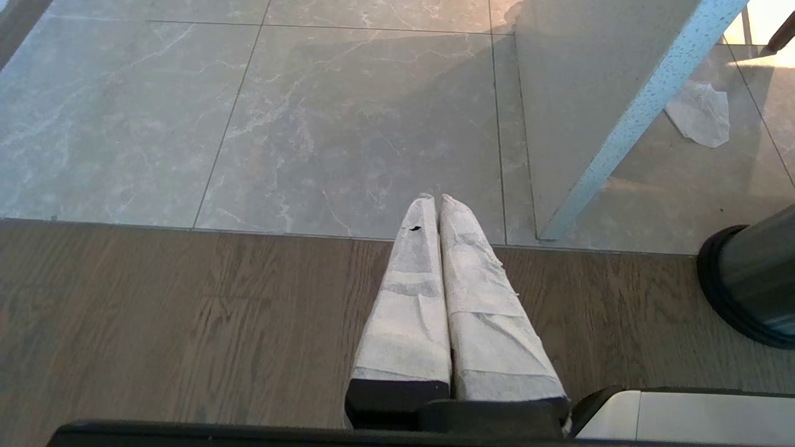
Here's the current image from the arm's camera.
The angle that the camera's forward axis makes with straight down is 28°.
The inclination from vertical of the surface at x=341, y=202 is 90°.
